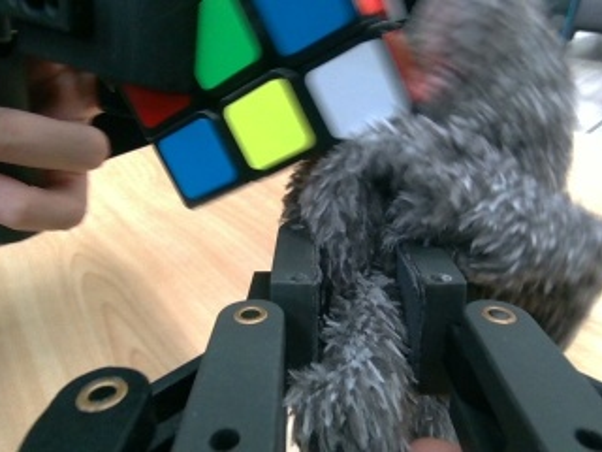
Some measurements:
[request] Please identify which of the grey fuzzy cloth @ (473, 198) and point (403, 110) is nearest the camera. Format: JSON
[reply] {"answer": "point (403, 110)"}
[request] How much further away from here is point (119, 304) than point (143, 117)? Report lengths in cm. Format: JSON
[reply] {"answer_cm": 18.0}
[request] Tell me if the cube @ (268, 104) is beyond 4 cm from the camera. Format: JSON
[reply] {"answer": true}
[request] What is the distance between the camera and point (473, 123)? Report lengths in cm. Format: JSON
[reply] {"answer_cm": 10.4}
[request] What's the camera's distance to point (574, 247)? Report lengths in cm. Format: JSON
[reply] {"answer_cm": 8.7}
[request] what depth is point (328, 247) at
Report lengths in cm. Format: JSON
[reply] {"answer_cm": 8.6}
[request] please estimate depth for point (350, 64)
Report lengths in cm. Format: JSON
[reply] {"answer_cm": 7.7}
